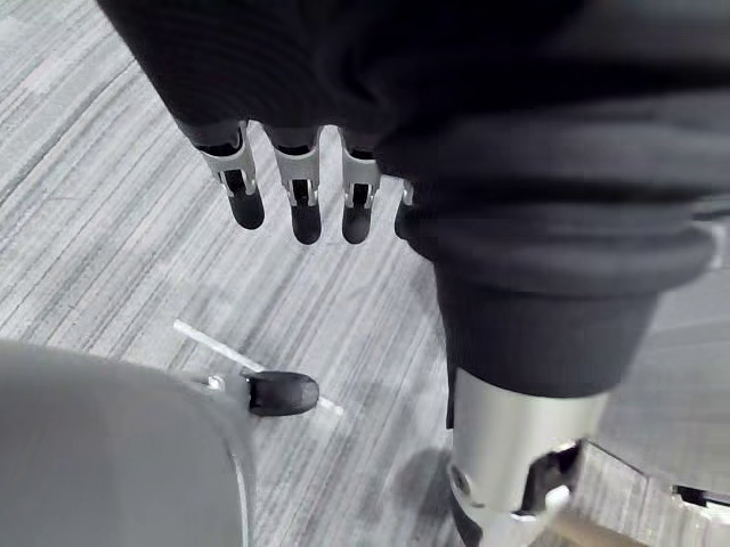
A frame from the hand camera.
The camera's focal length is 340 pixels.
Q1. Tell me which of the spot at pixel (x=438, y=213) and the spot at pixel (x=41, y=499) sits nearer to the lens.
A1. the spot at pixel (x=438, y=213)

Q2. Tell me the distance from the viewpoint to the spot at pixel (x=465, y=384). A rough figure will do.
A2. 11 cm

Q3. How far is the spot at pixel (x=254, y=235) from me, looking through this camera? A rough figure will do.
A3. 59 cm

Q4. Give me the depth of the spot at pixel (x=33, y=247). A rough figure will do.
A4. 51 cm

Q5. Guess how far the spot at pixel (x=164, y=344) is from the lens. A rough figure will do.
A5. 52 cm

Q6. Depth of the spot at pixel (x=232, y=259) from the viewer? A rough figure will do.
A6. 57 cm

